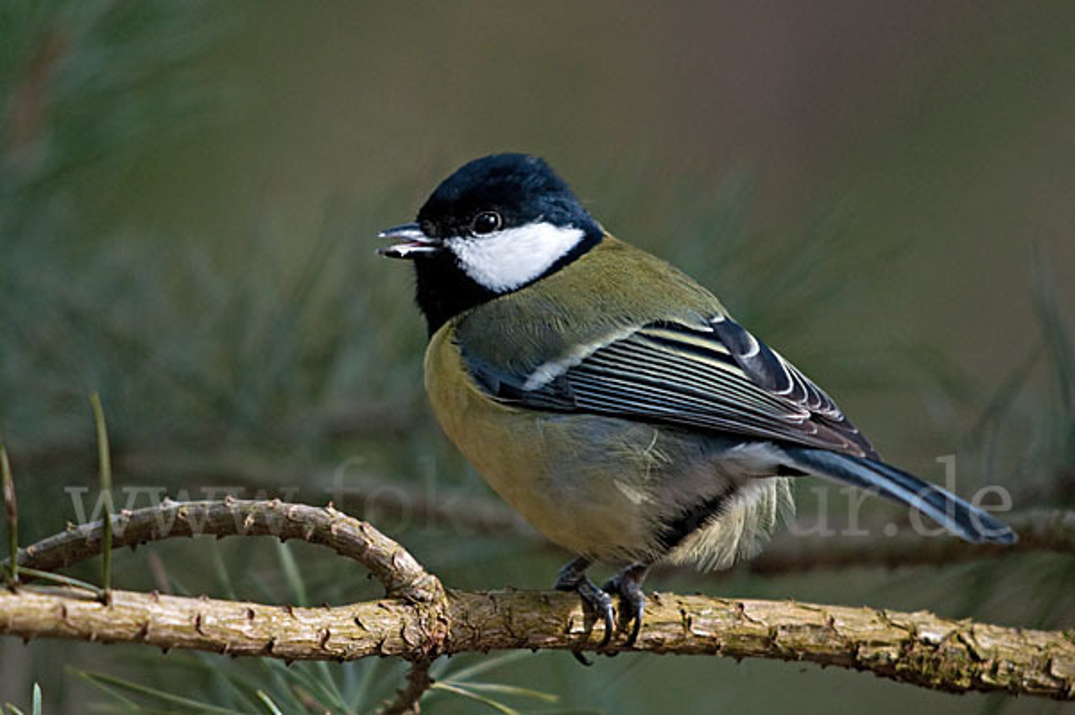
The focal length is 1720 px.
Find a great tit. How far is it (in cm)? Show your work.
Position in the image: (617, 391)
Endpoints: (386, 230), (1009, 542)
Size in the image = √((1009 − 386)² + (542 − 230)²) = 697 px
True size ≈ 13.0 cm
Distance from the camera = focal length × true size / size in the image = 1720 × 13.0 / 697 = 32.1 cm
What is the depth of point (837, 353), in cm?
36.7
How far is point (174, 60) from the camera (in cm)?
35.3
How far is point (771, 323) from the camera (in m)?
0.370
